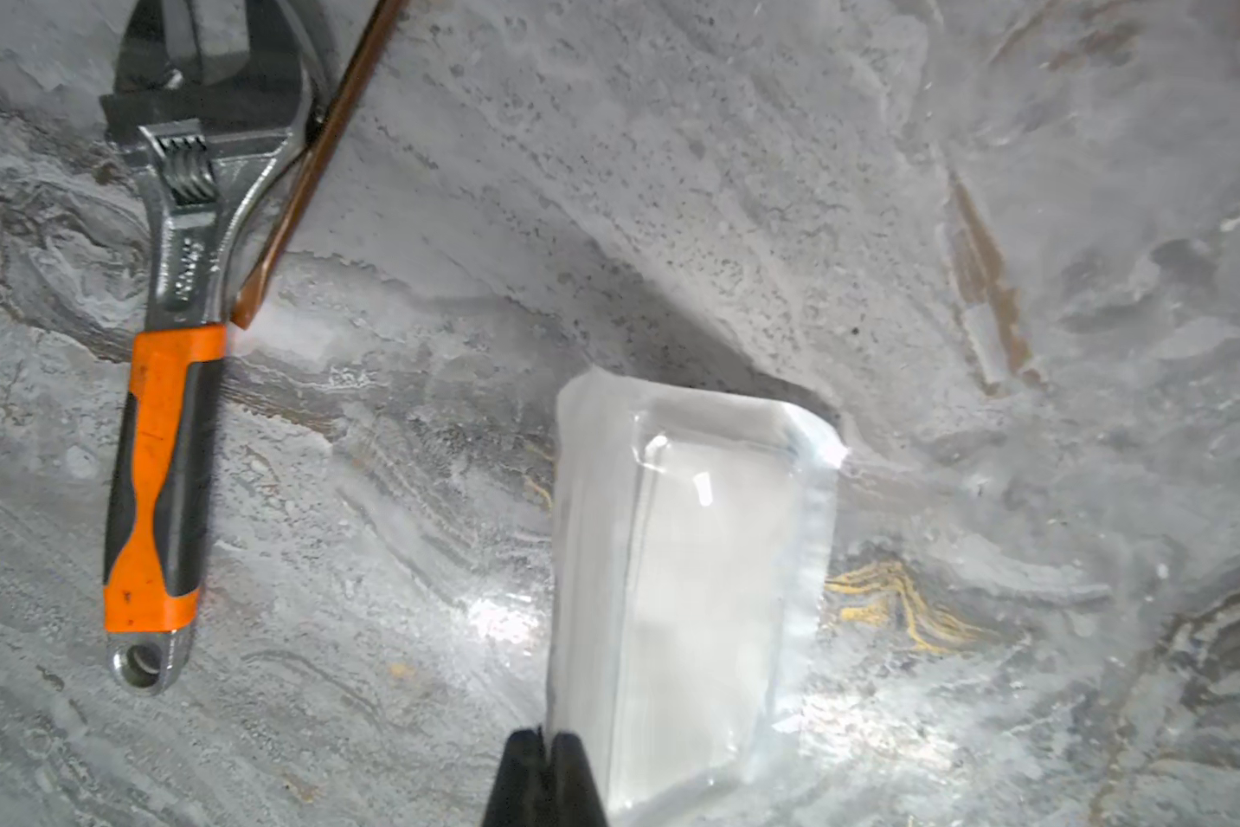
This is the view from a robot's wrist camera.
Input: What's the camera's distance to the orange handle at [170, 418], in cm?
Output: around 16.4 cm
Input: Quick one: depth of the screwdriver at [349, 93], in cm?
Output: around 14.7 cm
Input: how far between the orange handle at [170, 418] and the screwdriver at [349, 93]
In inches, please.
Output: around 3.8 in
